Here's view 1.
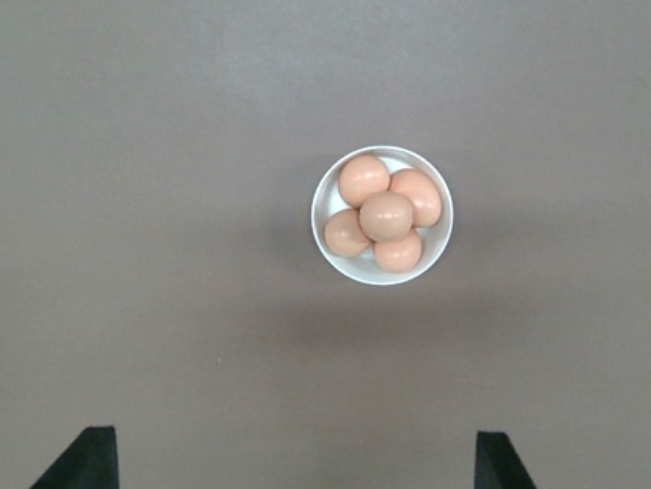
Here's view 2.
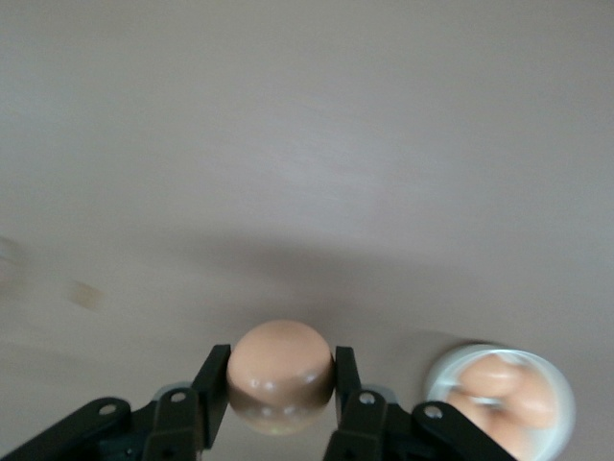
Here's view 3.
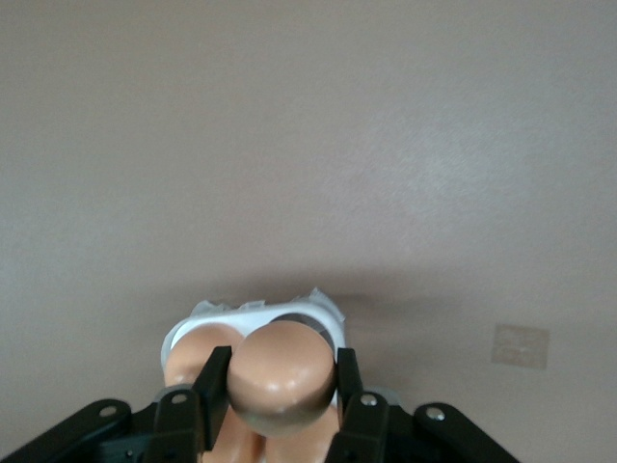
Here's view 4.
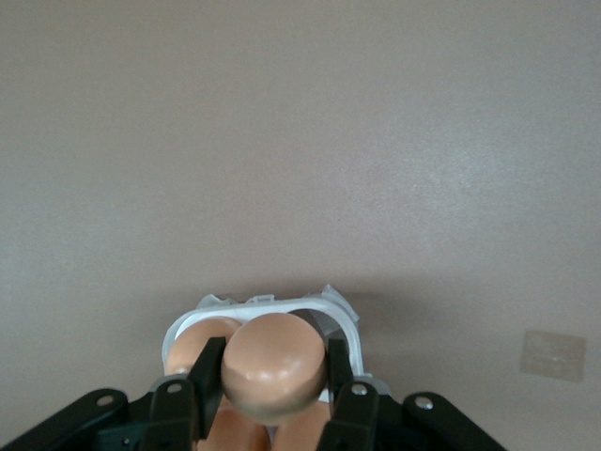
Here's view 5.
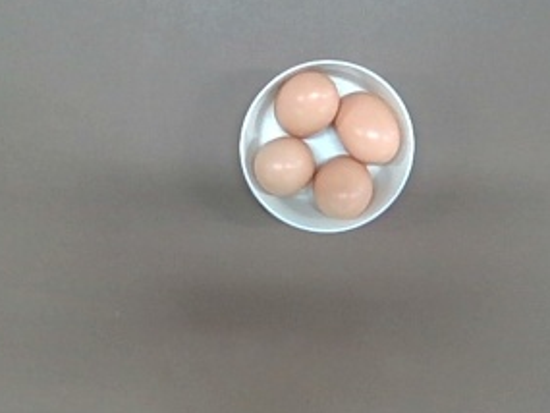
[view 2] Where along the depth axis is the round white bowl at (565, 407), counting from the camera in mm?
342
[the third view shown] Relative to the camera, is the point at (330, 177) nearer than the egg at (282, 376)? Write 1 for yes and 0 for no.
0
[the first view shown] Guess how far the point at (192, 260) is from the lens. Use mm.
582
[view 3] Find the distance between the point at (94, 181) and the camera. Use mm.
256
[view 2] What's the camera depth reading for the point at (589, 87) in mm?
358
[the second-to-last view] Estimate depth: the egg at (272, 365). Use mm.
127
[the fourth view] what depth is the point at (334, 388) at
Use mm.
121
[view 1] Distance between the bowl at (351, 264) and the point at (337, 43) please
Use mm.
196
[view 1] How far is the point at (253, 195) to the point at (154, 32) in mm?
169
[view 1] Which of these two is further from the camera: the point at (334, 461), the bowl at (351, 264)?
point at (334, 461)
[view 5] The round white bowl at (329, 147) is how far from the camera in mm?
543
